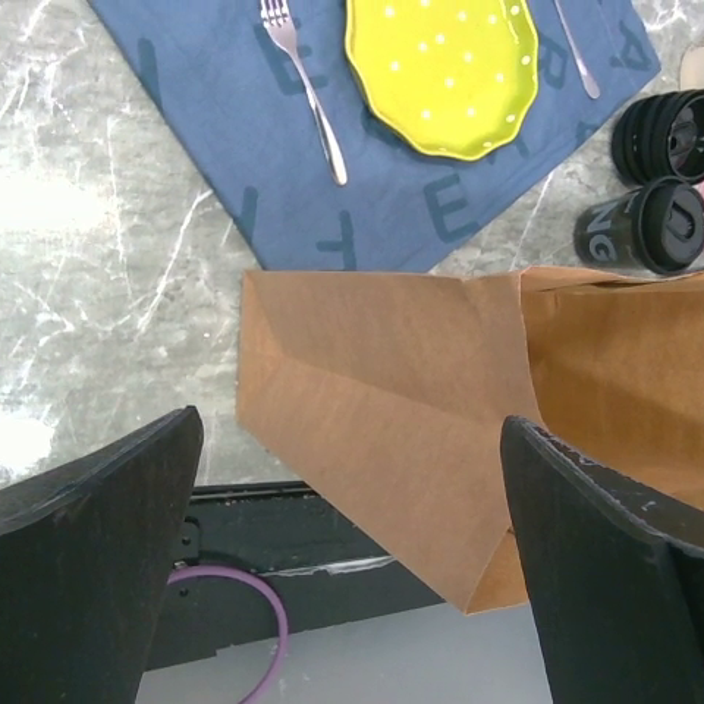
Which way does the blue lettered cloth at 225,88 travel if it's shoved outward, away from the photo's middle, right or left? left
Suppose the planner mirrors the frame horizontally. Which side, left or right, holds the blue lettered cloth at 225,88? right
